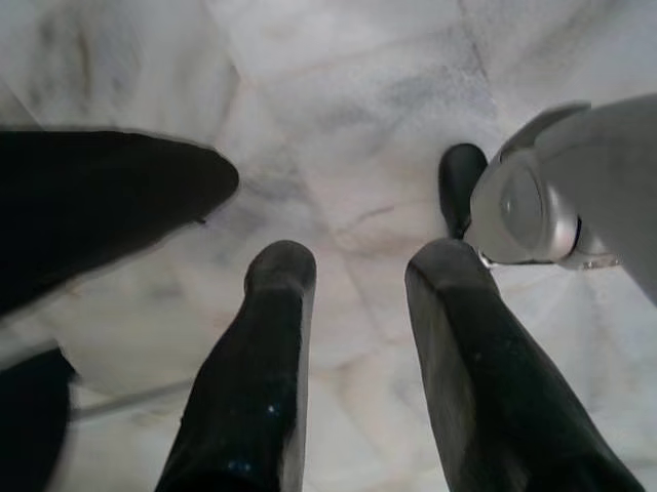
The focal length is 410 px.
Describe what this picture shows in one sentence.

Two dark gripper fingers point over a pale, marble-patterned floor, with a dark rounded shape at the left and a grey and silver mechanical-looking part at the right.

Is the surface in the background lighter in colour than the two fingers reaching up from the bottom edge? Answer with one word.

Yes

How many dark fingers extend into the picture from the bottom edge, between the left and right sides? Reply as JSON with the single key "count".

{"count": 2}

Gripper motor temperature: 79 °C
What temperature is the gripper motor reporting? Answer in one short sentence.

The gripper motor is reporting 79 °C.

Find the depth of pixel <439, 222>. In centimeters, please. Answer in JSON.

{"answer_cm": 56.8}

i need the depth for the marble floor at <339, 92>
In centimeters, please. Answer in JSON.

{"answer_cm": 54.2}

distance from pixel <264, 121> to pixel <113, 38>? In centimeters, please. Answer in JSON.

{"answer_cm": 23.7}

